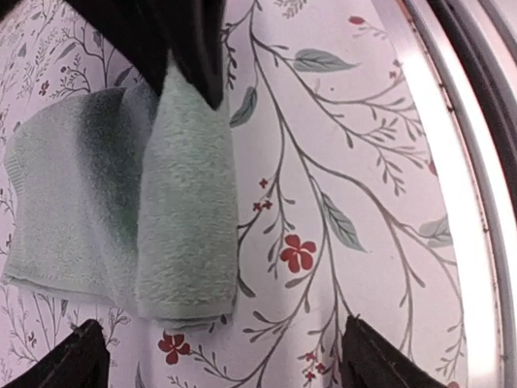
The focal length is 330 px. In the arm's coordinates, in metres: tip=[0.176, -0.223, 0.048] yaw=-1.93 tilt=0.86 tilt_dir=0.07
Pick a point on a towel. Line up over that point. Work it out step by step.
Towel: at (121, 174)
Spot straight below the gripper: (268, 321)
Gap right in the picture: about -0.078 m
Gap up in the picture: about 0.074 m
Picture right, in the arm's axes = (cos(yaw), sin(yaw)) = (cos(-1.93), sin(-1.93)) = (-0.352, -0.936)
Picture up, in the arm's axes = (-sin(yaw), cos(yaw)) = (0.936, -0.352)
Move = gap right * picture right + gap up * picture up = -0.078 * (-0.352, -0.936) + 0.074 * (0.936, -0.352) = (0.097, 0.047) m
Goal = tip + move = (0.176, -0.223) + (0.097, 0.047) = (0.273, -0.176) m
Length of the move = sqrt(0.097^2 + 0.047^2) = 0.108 m
Lined up to begin with (within 0.02 m)? 0.108 >= 0.02, so no
